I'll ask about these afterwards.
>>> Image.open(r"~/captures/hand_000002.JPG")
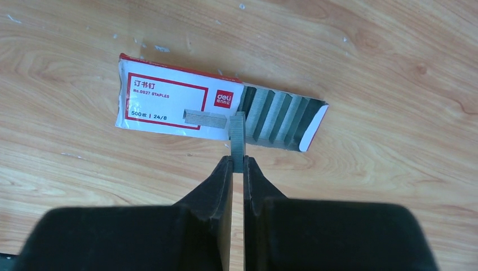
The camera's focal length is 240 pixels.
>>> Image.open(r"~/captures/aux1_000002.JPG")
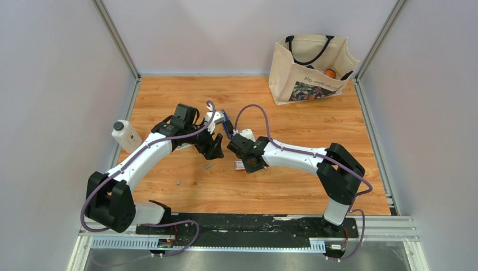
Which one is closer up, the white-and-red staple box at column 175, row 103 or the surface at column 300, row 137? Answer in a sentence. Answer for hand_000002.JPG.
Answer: The white-and-red staple box at column 175, row 103 sits closer.
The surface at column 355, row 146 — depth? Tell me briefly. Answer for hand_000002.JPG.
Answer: Roughly 19.2cm.
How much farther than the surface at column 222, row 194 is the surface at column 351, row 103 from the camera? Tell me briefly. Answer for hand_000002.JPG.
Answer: By about 8.7cm.
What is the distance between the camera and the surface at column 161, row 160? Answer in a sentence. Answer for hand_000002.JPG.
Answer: It's 18.1cm away.
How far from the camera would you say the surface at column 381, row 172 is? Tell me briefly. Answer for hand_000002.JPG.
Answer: 20.7cm.
